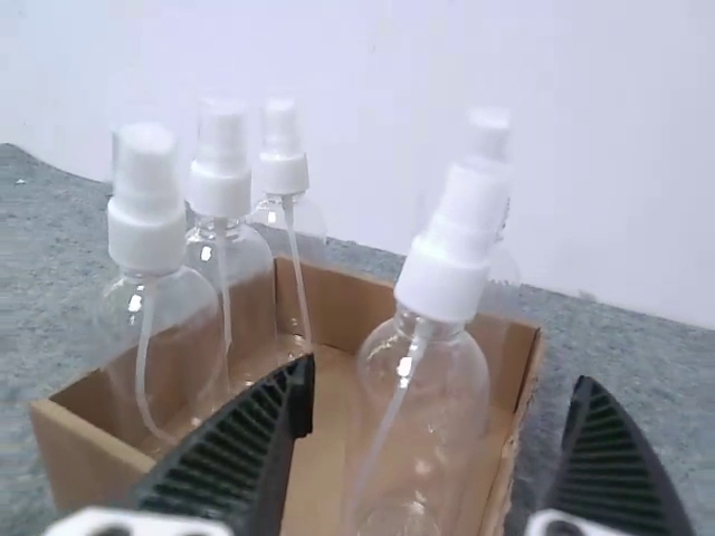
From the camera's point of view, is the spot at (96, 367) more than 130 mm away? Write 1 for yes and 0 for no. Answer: 1
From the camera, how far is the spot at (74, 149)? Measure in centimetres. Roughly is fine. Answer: I'd estimate 53 cm.
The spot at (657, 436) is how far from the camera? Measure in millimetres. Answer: Looks like 256 mm.
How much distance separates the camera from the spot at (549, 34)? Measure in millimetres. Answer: About 323 mm.
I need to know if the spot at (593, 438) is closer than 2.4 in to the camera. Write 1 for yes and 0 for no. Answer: 0
